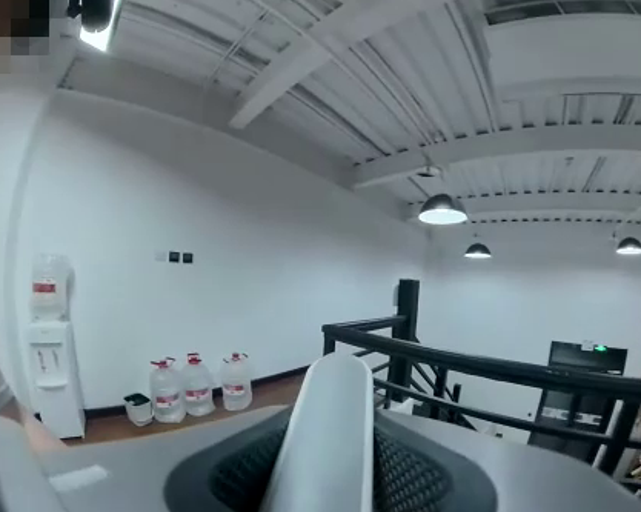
**please estimate depth for the spot at (x=386, y=294)
(in m) Digits only.**
4.24

**please estimate depth for the spot at (x=385, y=259)
(in m) Digits only.**
4.23

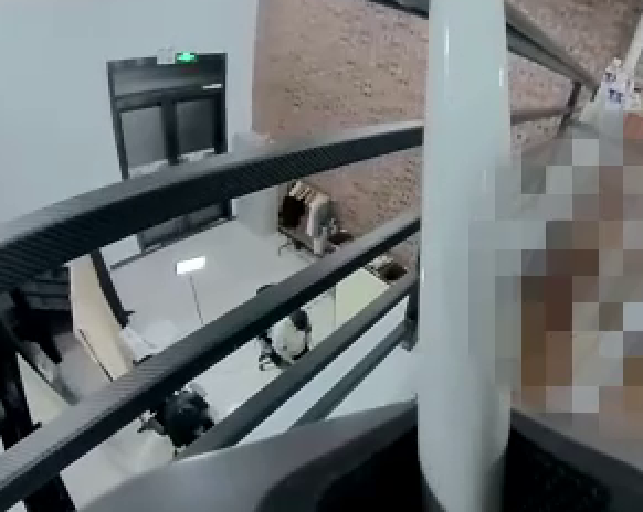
**please estimate depth for the spot at (x=257, y=217)
(in m) Digits only.**
7.01

**please estimate depth for the spot at (x=352, y=32)
(in m) Digits only.**
4.09

